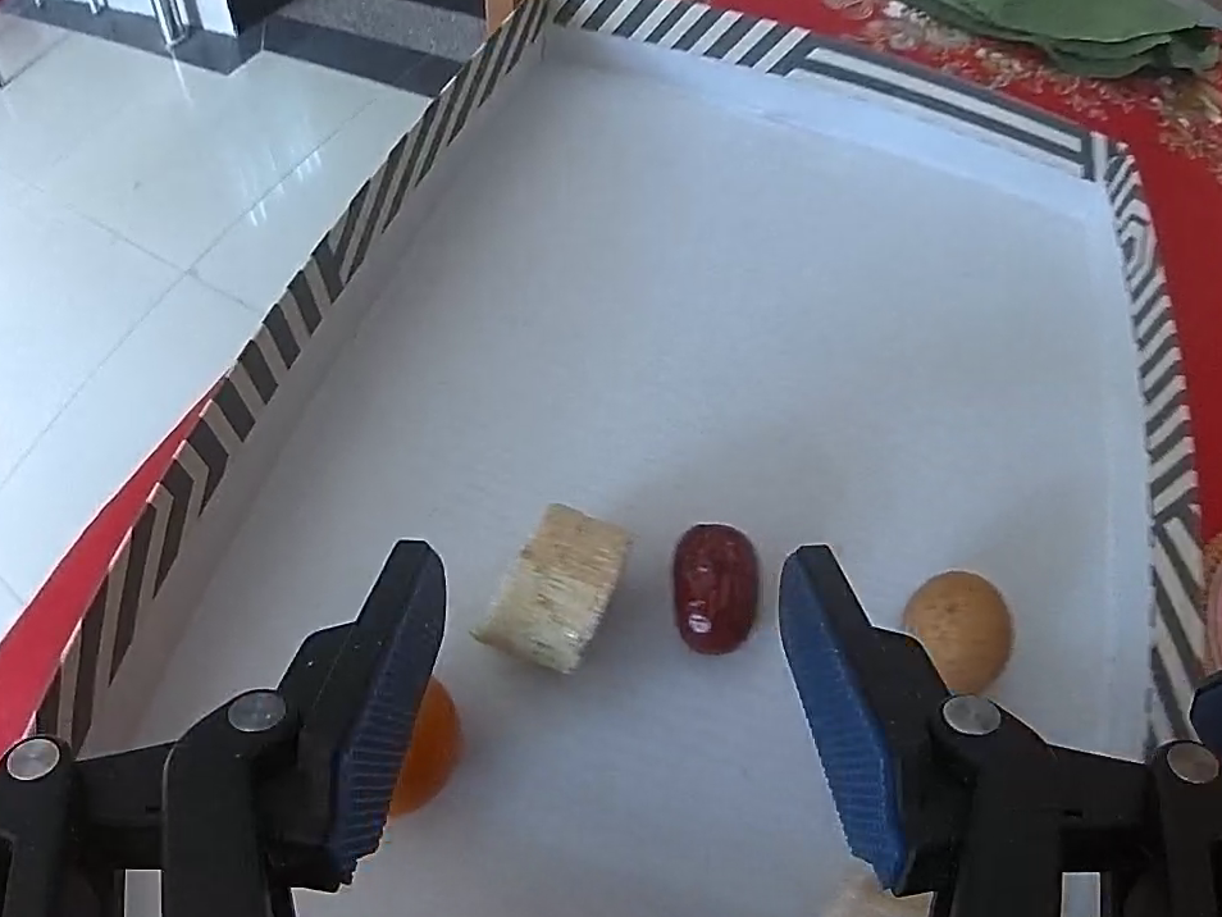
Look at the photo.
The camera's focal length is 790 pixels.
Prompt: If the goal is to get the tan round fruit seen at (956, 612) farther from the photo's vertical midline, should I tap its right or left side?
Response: left

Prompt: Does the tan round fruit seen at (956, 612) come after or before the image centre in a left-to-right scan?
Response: after

